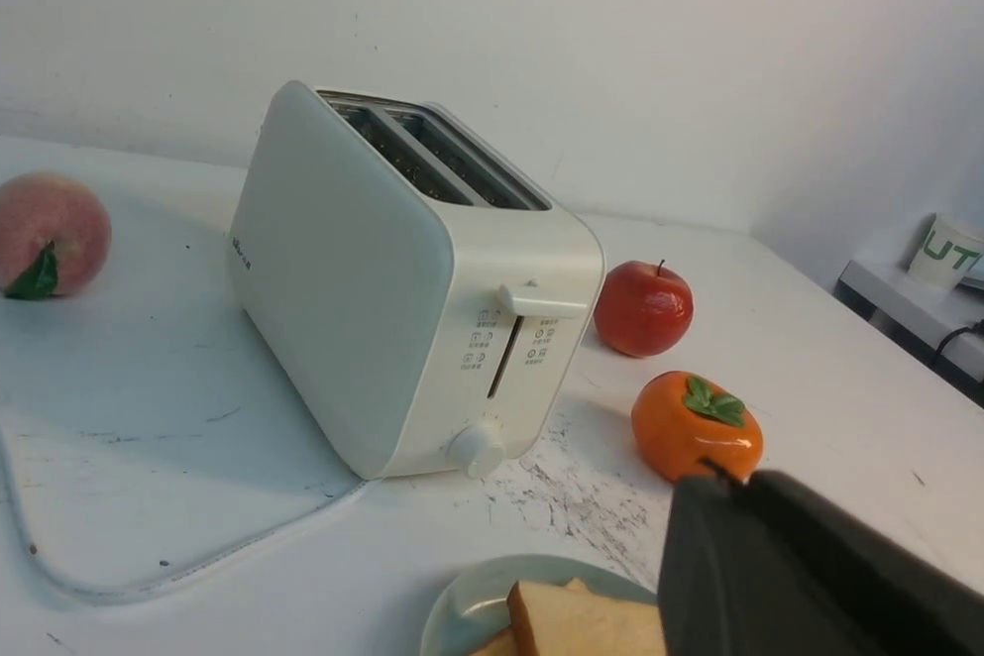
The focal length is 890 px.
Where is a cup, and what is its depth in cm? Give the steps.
Pixel: (948, 250)
Edge pixels: (933, 286), (964, 226)
Span in pixels = sqrt((964 - 933)^2 + (286 - 226)^2) = 68 px
True span: about 8.5 cm
Distance from the camera = focal length * true span / span in pixels = 890 * 8.5 / 68 = 111.2 cm
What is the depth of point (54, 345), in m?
0.500
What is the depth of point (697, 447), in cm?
55.2
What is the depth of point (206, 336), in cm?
56.4
